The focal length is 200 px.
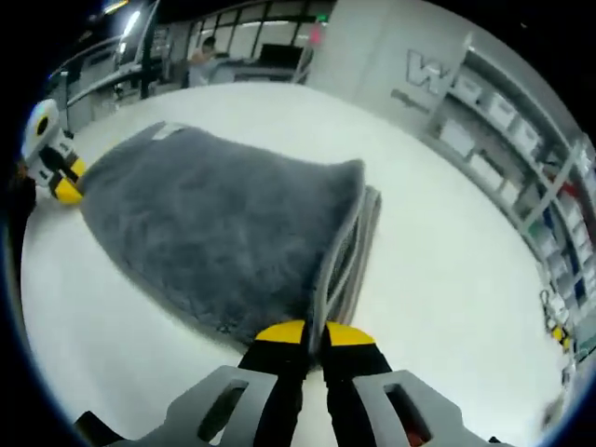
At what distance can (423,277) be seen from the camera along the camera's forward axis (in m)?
0.182

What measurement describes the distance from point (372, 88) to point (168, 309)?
276.4cm

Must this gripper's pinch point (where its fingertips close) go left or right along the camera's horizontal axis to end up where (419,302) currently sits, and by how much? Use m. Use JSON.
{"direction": "right", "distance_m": 0.092}

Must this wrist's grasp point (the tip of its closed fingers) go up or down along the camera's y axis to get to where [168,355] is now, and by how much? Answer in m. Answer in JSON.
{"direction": "down", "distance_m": 0.020}

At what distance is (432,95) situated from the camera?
1.585m

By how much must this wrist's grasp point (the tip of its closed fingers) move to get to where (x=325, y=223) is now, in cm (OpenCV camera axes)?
(0.0, -6.3, 1.8)

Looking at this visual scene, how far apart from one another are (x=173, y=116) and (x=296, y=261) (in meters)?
0.398

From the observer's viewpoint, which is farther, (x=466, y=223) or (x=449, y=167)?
(x=449, y=167)

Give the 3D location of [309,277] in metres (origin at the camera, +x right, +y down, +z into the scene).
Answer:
(-0.001, 0.028, 0.120)

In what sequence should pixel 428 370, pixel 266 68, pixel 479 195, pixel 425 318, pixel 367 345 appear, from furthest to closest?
pixel 266 68 > pixel 479 195 > pixel 425 318 > pixel 428 370 > pixel 367 345

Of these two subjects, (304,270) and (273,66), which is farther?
(273,66)

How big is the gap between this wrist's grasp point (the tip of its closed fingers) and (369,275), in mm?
58

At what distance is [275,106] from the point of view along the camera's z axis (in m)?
0.421

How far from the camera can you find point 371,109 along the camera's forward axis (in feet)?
6.938

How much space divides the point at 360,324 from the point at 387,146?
0.454 metres

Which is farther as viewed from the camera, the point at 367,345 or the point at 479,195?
the point at 479,195

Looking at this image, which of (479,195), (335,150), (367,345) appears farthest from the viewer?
(479,195)

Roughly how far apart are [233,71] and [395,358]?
2385mm

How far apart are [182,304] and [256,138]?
0.850ft

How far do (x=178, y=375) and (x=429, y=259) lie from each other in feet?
0.861

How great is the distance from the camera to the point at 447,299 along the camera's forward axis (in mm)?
172

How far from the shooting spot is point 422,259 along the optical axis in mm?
201

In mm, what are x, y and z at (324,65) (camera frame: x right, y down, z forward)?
(183, -2186, 1894)

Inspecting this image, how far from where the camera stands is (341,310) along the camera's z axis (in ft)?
0.404

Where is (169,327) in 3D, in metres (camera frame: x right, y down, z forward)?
(-0.090, 0.060, 0.092)

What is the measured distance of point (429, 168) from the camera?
1.530 feet

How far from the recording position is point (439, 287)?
0.180 meters
